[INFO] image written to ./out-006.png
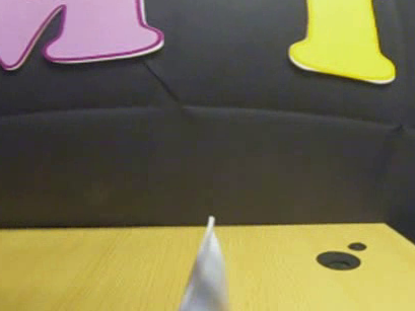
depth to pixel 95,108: 42.0 centimetres.
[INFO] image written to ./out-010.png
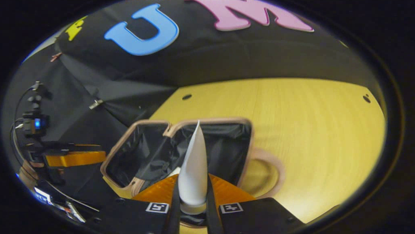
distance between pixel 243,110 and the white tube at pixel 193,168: 33.3 centimetres.
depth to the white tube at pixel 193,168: 10.3 centimetres.
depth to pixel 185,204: 8.1 centimetres.
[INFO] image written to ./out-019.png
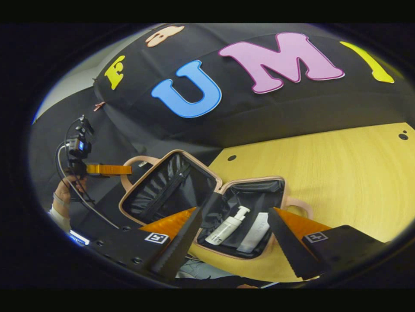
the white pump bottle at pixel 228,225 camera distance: 31.1 centimetres.
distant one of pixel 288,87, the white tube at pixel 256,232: Pixel 288,87.
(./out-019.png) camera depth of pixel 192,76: 46.0 centimetres.
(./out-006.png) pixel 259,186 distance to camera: 47.4 centimetres.
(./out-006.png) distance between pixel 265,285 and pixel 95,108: 34.8 centimetres.
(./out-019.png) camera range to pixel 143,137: 69.6 centimetres.
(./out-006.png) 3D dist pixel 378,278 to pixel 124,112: 41.9 centimetres.
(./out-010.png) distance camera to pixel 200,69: 54.0 centimetres.
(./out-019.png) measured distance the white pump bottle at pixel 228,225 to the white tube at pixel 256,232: 8.4 centimetres.
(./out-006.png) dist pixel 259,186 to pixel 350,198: 17.0 centimetres.
